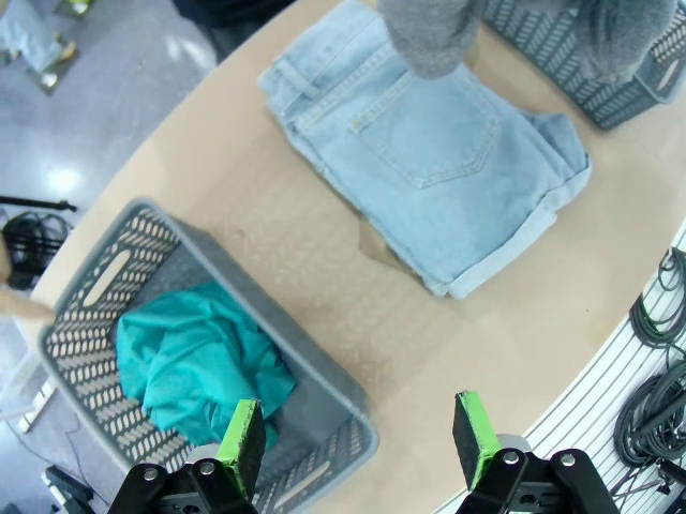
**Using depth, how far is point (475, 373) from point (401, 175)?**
Approximately 23.8 centimeters.

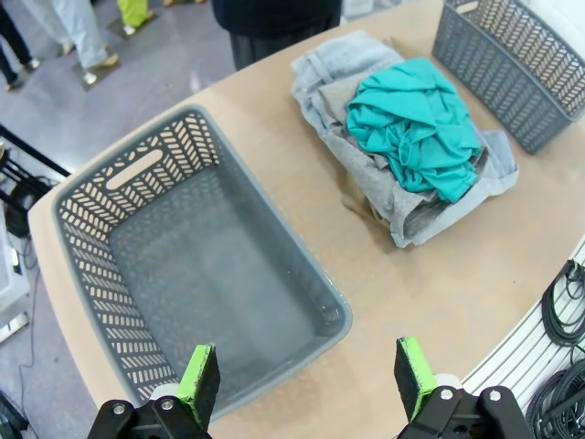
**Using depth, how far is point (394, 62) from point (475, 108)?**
Approximately 19.2 centimeters.

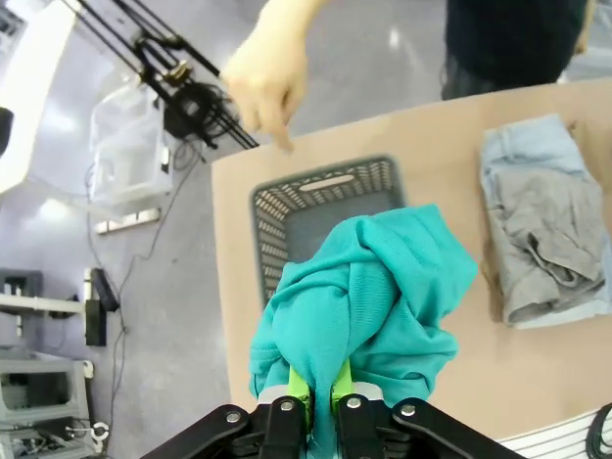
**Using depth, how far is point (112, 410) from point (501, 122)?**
Approximately 206.4 centimeters.

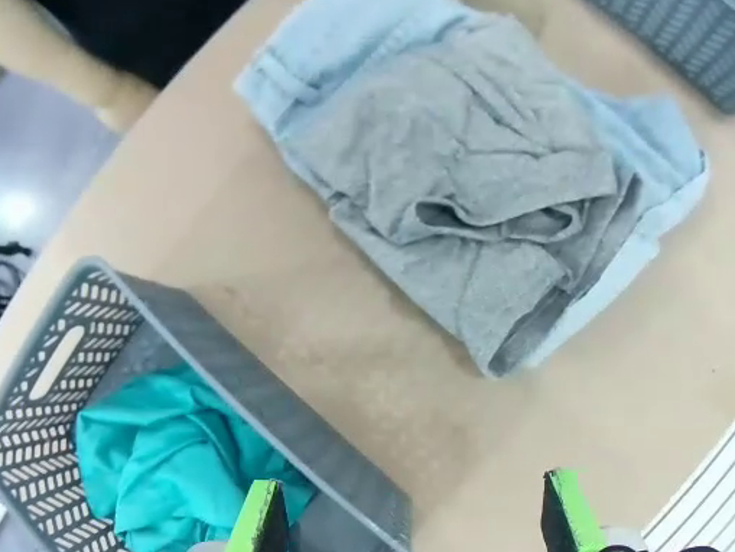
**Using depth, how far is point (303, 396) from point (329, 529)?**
Approximately 11.8 centimeters.

